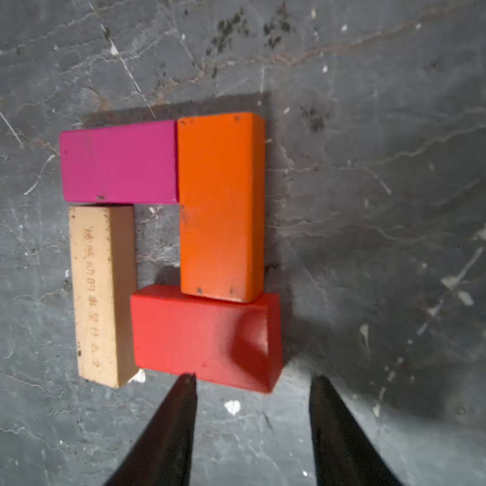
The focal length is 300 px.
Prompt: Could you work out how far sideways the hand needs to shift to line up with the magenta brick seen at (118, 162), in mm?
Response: The TCP must translate sideways to align with the magenta brick seen at (118, 162), by 55 millimetres to the left.

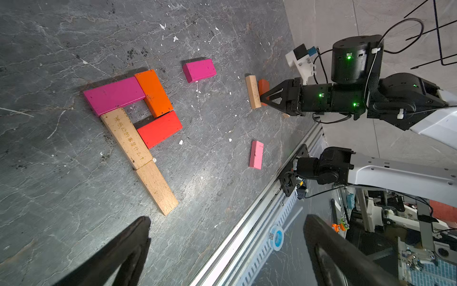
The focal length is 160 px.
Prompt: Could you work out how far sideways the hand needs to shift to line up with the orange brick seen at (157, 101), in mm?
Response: The TCP must translate sideways to align with the orange brick seen at (157, 101), by 100 millimetres to the left.

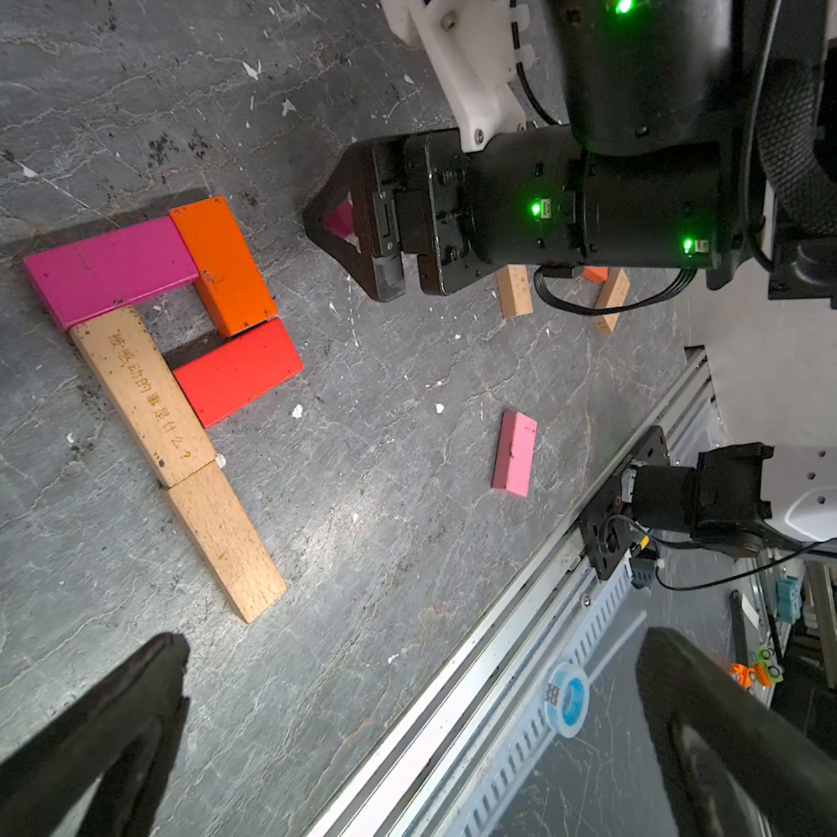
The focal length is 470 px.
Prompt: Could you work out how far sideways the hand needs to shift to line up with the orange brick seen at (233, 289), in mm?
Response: The TCP must translate sideways to align with the orange brick seen at (233, 289), by 91 millimetres to the left.

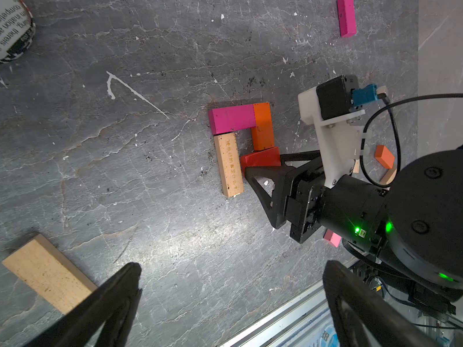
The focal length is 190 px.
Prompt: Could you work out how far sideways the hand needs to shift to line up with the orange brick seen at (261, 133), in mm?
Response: The TCP must translate sideways to align with the orange brick seen at (261, 133), by 40 millimetres to the right.

